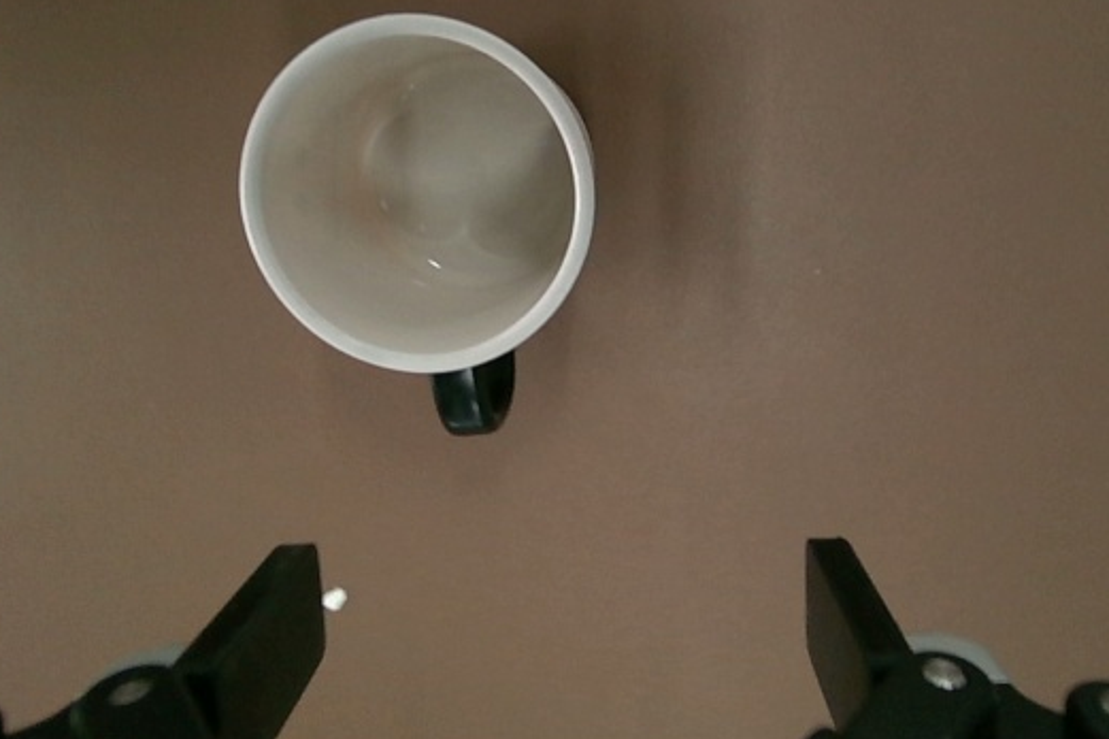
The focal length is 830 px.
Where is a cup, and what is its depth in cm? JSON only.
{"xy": [418, 186], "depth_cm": 30.4}
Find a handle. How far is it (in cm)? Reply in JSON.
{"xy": [471, 397], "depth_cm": 24.7}
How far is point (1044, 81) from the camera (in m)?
0.292
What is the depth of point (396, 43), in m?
0.235
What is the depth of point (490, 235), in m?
0.306
